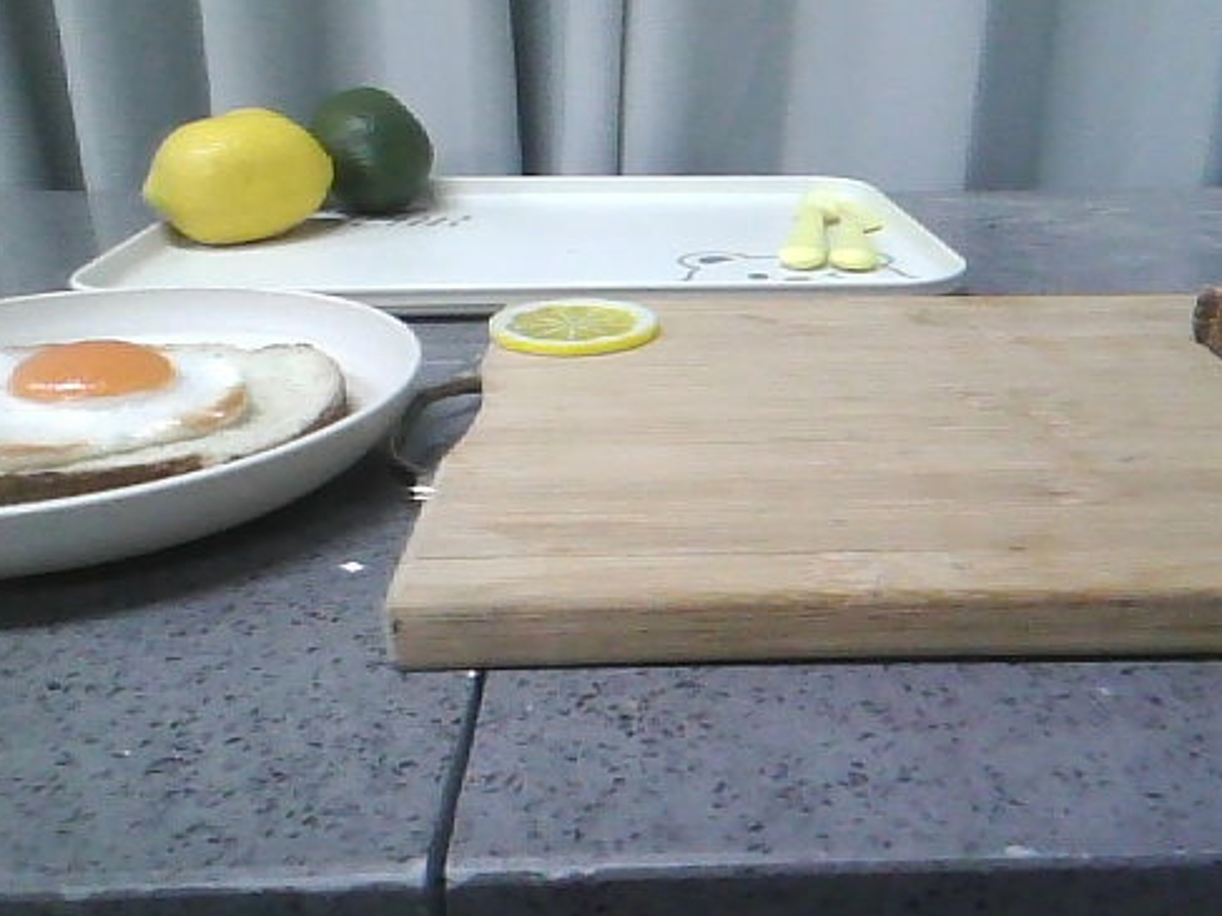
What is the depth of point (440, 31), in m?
0.75
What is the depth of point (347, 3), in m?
0.82
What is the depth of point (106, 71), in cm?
76.9
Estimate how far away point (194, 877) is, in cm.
20.2
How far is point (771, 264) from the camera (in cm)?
57.6
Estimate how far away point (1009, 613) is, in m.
0.26
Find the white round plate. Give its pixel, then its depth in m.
(377, 362), 0.394 m
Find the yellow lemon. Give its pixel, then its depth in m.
(229, 176), 0.589 m
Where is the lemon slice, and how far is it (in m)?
(628, 327), 0.412 m
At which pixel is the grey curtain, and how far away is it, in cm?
(969, 53), 78.5 cm
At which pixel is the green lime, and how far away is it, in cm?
(382, 156), 65.6 cm
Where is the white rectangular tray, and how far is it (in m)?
(784, 252), 0.570 m
